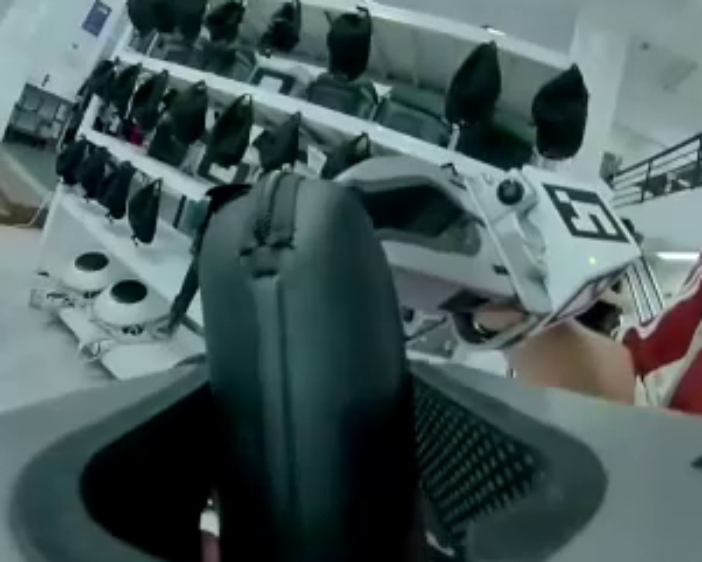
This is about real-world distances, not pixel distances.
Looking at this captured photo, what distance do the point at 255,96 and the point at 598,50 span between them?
5.134 ft

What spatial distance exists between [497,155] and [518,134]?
0.10 m

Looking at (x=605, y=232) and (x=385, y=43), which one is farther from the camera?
(x=385, y=43)

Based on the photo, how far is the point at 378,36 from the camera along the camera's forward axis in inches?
44.96

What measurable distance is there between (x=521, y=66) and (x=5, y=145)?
16.094ft

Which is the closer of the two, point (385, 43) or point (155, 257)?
point (385, 43)

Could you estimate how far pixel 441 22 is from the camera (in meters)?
0.95

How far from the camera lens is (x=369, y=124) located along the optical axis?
1025mm

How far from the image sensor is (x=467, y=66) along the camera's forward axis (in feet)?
2.92

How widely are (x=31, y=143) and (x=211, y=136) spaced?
13.588ft

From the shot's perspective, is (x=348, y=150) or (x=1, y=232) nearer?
(x=348, y=150)

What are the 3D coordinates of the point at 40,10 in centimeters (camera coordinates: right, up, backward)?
(-349.6, 287.9, -228.6)

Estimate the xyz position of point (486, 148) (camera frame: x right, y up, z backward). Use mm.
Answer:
(466, 429, -1106)

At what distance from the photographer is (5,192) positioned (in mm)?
1976

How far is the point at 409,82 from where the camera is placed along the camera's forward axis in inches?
59.20

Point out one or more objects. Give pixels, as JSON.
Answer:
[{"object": "case", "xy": [292, 376]}]

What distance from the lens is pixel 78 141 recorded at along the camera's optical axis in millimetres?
1287

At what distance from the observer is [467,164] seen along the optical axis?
979 millimetres
